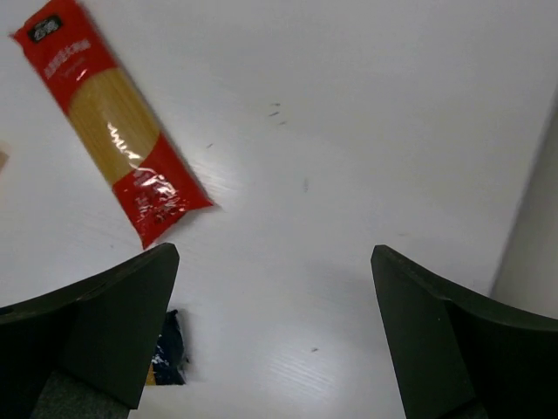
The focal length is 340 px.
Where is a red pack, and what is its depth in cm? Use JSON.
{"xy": [117, 127], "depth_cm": 36.0}
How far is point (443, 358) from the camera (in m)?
0.080
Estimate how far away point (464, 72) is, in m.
0.372
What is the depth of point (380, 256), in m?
0.136
